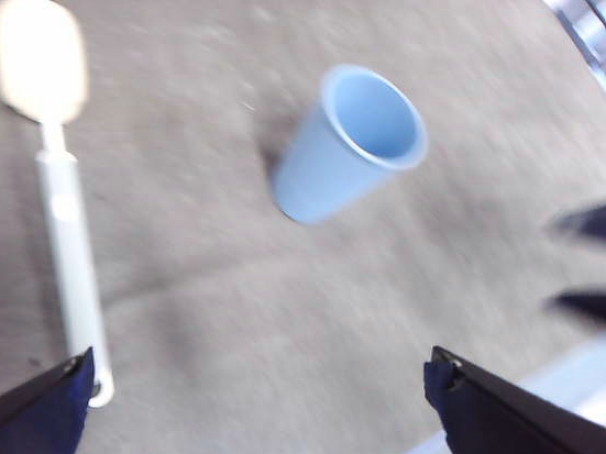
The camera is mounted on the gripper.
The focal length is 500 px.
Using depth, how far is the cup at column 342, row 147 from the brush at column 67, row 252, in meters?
0.189 m
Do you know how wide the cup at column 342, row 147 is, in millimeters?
75 mm
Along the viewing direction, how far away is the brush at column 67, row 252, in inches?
12.1 in
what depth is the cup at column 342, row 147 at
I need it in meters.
0.335 m
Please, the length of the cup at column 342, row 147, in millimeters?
117 mm
